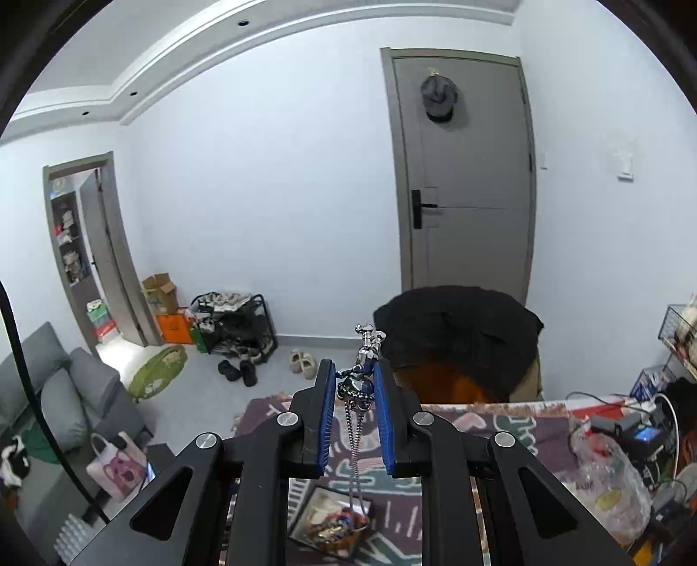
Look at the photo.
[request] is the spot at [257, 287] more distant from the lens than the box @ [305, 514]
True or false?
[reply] True.
